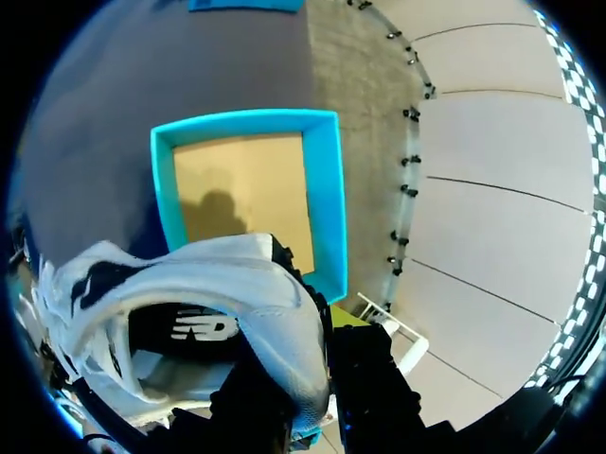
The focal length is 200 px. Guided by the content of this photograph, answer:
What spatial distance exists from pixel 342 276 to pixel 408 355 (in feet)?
5.655

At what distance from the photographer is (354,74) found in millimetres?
1242

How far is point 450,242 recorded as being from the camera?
1.453 m

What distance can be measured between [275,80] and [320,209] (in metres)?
0.325

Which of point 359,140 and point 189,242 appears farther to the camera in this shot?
point 359,140

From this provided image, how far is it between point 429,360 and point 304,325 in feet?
7.209

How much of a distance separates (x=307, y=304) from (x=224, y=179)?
36.2 cm

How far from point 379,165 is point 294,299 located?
5.609ft

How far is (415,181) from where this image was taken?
5.874ft

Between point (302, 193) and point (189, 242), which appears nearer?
point (189, 242)

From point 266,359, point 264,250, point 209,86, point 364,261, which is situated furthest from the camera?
point 364,261

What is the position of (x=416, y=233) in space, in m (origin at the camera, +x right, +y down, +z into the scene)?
(0.992, 0.003, 1.809)

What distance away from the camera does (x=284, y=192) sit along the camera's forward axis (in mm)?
437

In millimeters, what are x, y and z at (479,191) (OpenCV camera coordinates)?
(1310, -332, 1179)

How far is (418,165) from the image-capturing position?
1.736 meters

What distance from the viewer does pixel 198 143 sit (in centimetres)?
31.7

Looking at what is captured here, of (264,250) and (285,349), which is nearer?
(285,349)

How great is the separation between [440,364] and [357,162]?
2.045 meters

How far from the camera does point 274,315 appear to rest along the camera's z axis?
7.2 centimetres

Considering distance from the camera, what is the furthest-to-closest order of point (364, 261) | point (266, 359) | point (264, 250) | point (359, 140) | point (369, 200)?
1. point (364, 261)
2. point (369, 200)
3. point (359, 140)
4. point (264, 250)
5. point (266, 359)

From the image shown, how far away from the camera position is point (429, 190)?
1644mm

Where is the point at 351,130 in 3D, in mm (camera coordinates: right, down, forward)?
(272, -780, 1370)

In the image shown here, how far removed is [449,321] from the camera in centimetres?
138.2
